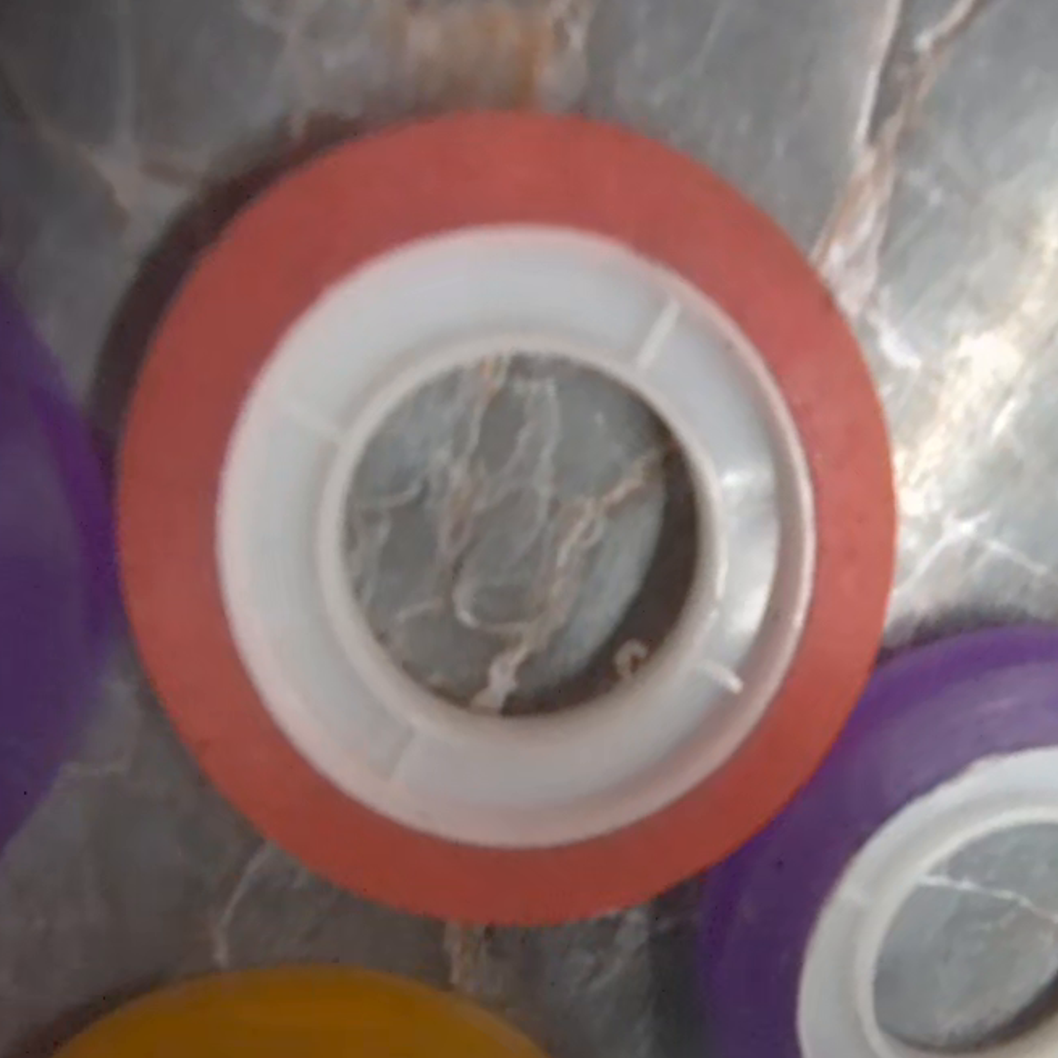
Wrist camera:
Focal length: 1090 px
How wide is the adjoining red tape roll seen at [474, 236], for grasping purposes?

Approx. 0.051 m

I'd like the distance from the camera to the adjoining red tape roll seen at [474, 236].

Approx. 0.066 m

